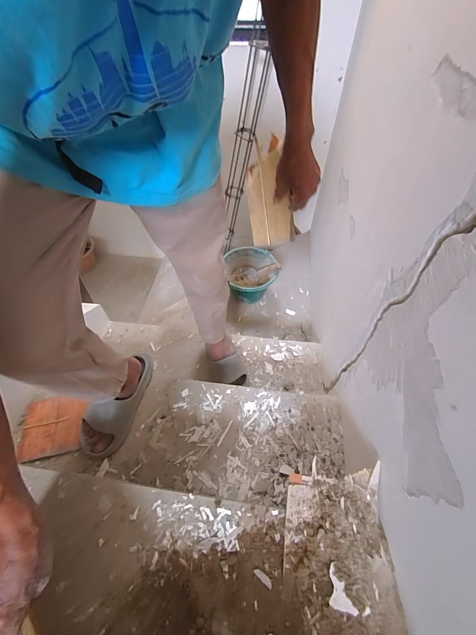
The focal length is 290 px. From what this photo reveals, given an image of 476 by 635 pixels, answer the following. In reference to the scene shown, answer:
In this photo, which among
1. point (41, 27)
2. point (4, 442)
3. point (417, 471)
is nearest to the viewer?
point (41, 27)

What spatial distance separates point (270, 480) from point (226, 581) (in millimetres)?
253

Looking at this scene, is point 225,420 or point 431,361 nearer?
point 431,361

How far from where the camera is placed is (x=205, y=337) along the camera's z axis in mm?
961

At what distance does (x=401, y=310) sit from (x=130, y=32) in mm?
495

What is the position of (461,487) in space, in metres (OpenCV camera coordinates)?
(0.242, 0.185, 0.315)

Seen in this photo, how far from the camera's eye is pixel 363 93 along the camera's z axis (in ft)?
2.875

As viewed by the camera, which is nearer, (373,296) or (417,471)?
(417,471)

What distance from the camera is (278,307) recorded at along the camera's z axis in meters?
1.411

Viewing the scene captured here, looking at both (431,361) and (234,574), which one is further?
(234,574)

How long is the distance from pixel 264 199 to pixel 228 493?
664mm

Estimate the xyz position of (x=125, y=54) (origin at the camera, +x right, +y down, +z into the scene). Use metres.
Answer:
(-0.087, -0.202, 0.223)

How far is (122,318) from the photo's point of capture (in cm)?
181.9

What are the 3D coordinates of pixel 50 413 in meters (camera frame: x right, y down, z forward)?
(-0.500, 0.257, 0.773)

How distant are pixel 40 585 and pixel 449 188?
2.331 feet

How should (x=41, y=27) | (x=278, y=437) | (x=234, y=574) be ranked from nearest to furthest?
(x=41, y=27), (x=234, y=574), (x=278, y=437)

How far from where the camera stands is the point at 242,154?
4.286 ft

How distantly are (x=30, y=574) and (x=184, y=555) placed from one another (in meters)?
0.219

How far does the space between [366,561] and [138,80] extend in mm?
652

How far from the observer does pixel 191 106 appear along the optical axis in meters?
0.376

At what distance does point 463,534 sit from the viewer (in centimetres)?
30.7

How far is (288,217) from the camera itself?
1.930 ft

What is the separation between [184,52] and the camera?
9.38 inches
